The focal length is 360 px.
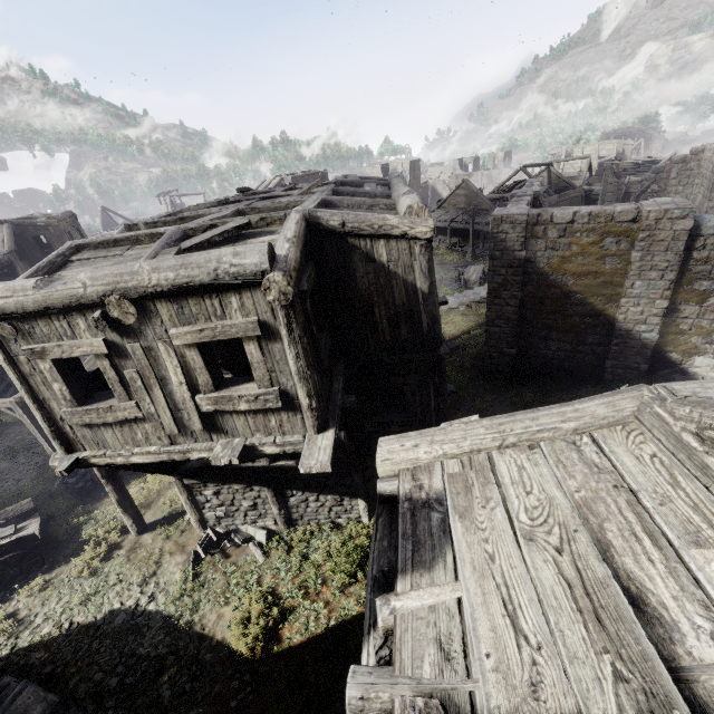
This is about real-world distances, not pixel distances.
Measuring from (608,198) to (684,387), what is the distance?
3106cm

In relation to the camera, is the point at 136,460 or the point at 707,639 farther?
the point at 136,460

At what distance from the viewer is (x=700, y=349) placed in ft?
42.4

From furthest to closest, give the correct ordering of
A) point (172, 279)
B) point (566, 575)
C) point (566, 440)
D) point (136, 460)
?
1. point (136, 460)
2. point (172, 279)
3. point (566, 440)
4. point (566, 575)

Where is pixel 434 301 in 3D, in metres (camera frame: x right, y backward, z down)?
(1.57, -7.21, -1.12)

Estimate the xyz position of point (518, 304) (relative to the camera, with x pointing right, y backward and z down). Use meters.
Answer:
(6.69, -14.80, -2.20)

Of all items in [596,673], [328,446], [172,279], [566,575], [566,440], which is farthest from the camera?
[328,446]

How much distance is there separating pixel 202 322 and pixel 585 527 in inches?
193

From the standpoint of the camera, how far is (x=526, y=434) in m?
3.14

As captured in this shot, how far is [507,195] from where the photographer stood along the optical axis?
4378 cm

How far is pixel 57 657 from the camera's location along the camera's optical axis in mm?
8125

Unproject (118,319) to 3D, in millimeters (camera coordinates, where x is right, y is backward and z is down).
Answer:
(-3396, -5090, -533)

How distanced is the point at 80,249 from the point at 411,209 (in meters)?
6.30

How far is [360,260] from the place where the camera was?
6887 mm

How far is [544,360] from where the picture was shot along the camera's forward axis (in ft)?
51.8

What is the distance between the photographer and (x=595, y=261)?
1301 cm

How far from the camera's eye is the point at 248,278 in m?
4.71

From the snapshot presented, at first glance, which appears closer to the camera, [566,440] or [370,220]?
[566,440]

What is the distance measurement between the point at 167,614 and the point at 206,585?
960 millimetres

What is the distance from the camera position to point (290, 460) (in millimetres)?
9125

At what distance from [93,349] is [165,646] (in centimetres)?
703

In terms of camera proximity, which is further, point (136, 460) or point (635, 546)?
point (136, 460)

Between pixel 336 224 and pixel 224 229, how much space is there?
195 centimetres
